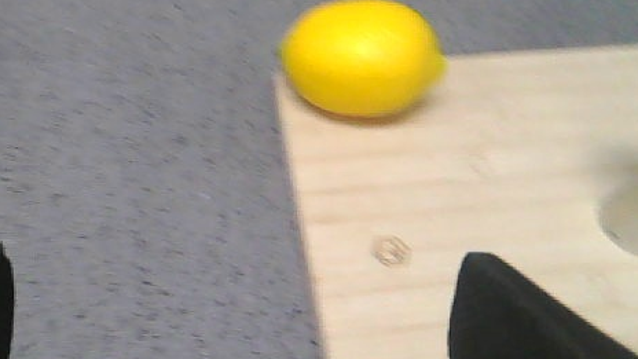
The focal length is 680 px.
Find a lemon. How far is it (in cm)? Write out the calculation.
Pixel: (362, 57)
Opposite edges: (281, 58), (444, 58)
Span in pixels = 444 - 281 = 163 px
Physical span: about 8.8 cm
Distance = focal length * physical span / span in pixels = 680 * 8.8 / 163 = 36.7 cm
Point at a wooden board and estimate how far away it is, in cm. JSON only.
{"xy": [513, 215], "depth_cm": 34.9}
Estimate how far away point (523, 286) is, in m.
0.100
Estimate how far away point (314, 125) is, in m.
0.388
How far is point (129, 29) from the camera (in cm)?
47.2
